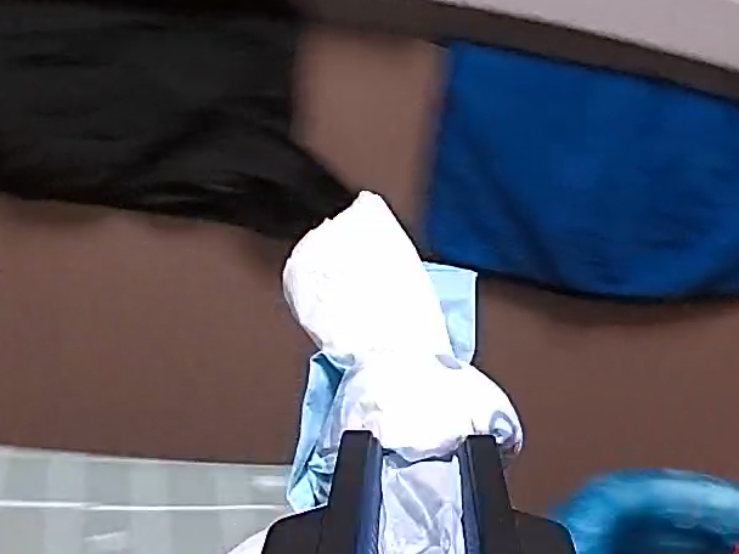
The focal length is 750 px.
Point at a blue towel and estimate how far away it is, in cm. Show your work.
Position in the image: (576, 179)
Edges: (606, 296), (650, 79)
Size in pixels = √((650 − 606)² + (296 − 79)²) = 221 px
True size ≈ 17.3 cm
Distance from the camera = focal length × true size / size in pixels = 750 × 17.3 / 221 = 58.7 cm
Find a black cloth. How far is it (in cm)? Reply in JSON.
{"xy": [117, 85], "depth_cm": 49.7}
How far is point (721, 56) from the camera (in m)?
0.507
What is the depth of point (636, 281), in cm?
58.2
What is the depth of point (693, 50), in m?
0.505
